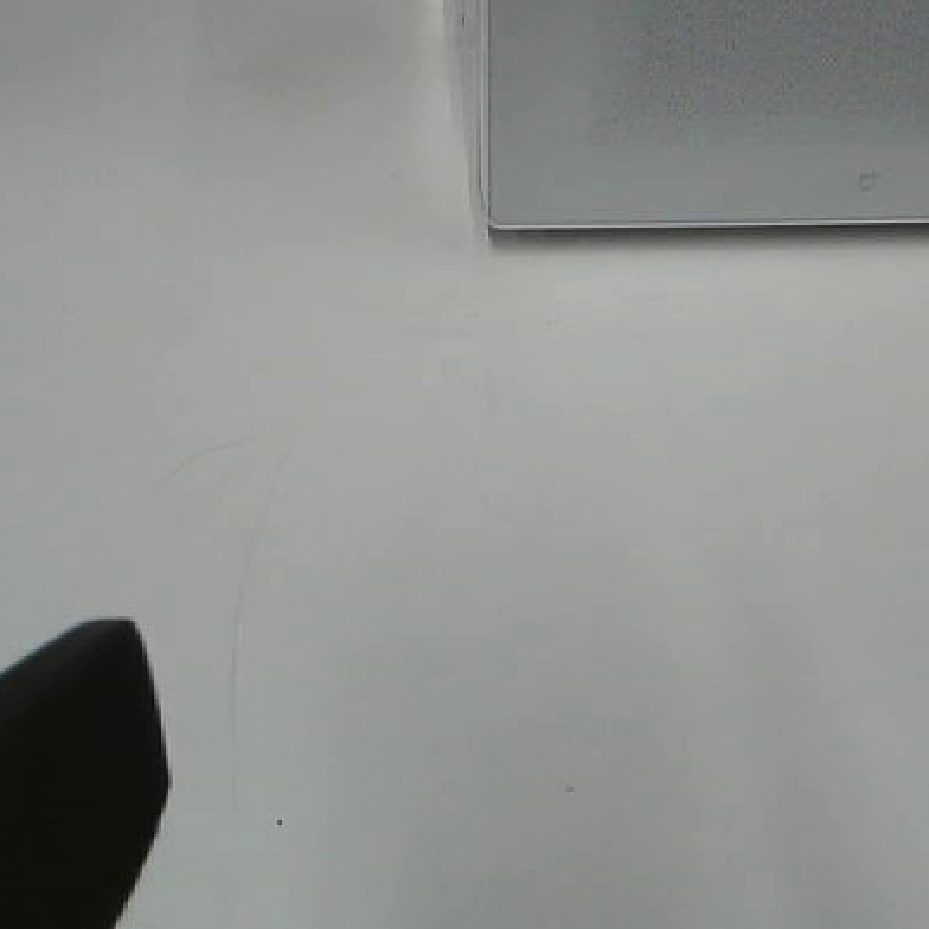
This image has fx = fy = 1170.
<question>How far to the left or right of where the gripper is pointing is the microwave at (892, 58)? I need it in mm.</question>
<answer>Right: 116 millimeters</answer>
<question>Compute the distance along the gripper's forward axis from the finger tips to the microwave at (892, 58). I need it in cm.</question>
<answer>40.5 centimeters</answer>
